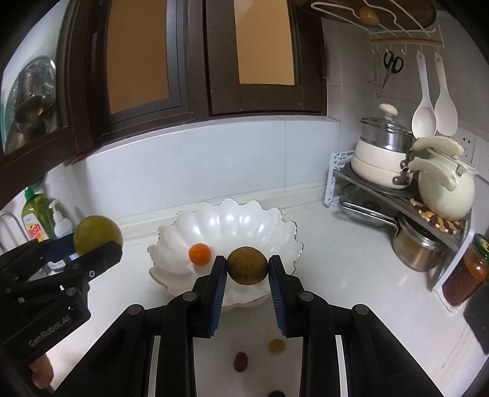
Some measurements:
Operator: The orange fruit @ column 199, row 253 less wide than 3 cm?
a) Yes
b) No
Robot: b)
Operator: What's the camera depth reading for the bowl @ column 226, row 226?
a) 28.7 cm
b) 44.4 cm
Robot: b)
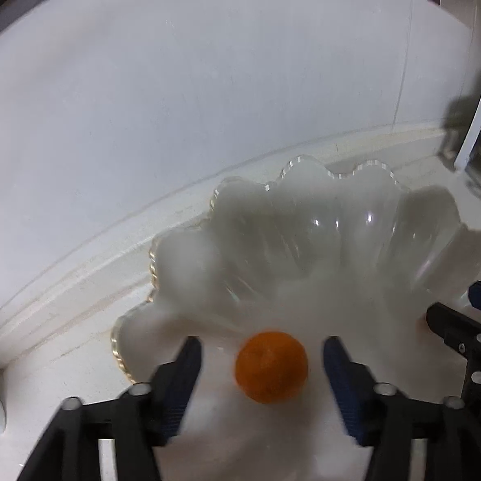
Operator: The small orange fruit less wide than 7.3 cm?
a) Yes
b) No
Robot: a)
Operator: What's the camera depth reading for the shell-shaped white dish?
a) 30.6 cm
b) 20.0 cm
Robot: b)
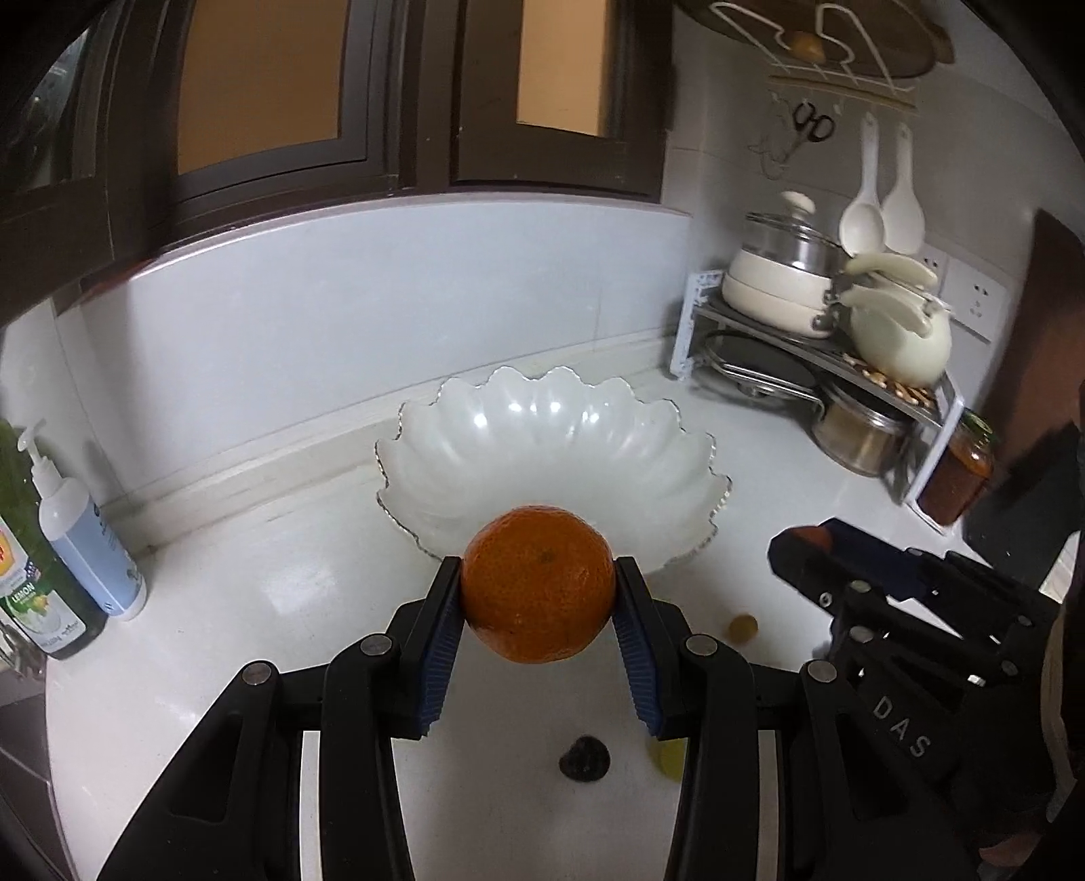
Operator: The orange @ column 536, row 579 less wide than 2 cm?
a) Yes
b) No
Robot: b)
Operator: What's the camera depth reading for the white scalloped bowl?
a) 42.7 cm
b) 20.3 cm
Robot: a)
